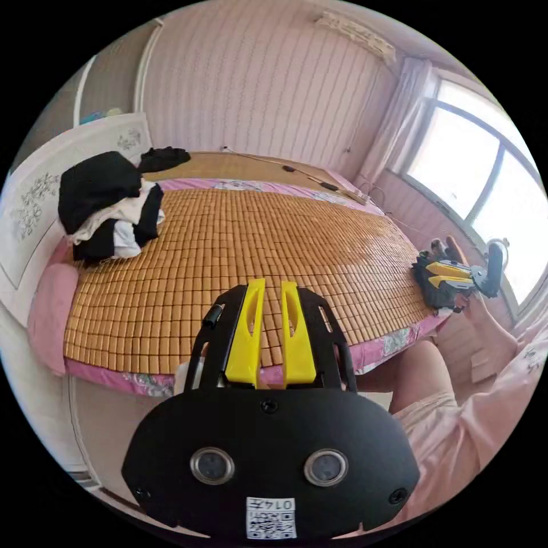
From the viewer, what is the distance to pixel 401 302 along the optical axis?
0.559 m

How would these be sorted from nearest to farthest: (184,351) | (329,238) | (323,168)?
(184,351), (329,238), (323,168)

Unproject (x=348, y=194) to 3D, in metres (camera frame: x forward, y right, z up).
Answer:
(1.256, 0.661, 0.774)

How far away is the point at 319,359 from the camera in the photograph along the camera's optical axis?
0.068 meters

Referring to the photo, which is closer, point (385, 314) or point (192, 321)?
point (192, 321)

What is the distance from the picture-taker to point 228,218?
62.1cm

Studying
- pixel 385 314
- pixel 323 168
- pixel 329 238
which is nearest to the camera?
pixel 385 314

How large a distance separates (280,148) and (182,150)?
1.117 meters

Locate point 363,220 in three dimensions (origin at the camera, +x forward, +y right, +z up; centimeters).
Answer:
(98.2, 61.1, 41.6)

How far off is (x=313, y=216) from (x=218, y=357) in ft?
2.811

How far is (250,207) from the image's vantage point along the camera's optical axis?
0.717m

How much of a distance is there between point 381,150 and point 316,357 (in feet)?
8.039

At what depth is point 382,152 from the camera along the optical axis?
1345mm

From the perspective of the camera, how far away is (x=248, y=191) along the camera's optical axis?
830mm

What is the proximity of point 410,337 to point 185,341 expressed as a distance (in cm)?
75.4

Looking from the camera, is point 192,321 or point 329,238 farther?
point 329,238

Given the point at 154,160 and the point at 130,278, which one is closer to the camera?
the point at 130,278

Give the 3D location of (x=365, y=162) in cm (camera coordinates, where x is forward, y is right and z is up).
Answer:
(164.1, 121.7, 159.4)

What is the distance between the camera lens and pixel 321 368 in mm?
64

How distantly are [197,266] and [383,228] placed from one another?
4.033 feet

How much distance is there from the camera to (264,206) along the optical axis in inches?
29.51

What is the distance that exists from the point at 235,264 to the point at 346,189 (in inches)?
58.75

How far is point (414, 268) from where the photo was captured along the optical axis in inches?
28.40
